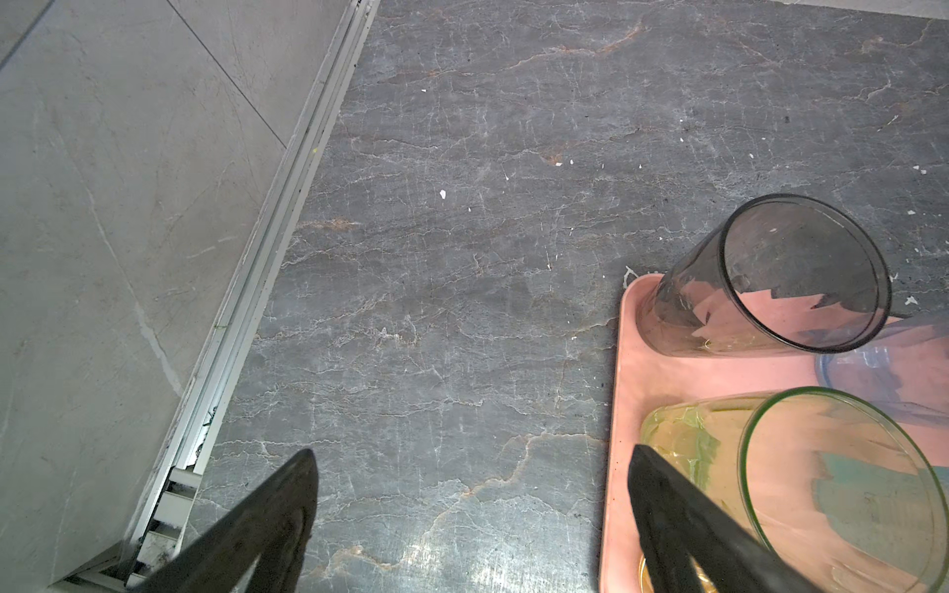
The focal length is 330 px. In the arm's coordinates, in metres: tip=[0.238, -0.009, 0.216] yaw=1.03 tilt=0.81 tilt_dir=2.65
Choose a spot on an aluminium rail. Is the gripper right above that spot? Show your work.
Aluminium rail: pixel (267, 267)
Going straight down, the gripper lands at: (483, 431)
Gap right in the picture ≈ -0.224 m
Gap up in the picture ≈ 0.148 m
Picture right, in the arm's axes = (cos(yaw), sin(yaw)) = (cos(1.03), sin(1.03)) = (0.515, 0.857)
Picture up, in the arm's axes = (-sin(yaw), cos(yaw)) = (-0.857, 0.515)
Move = gap right × picture right + gap up × picture up = -0.224 × (0.515, 0.857) + 0.148 × (-0.857, 0.515) = (-0.242, -0.116) m
New position = tip + move = (0.238, -0.009) + (-0.242, -0.116) = (-0.004, -0.125) m
Distance to move = √((-0.242)² + (-0.116)²) = 0.268 m
Lined up (within 0.02 m)? 0.268 ≥ 0.02, so no
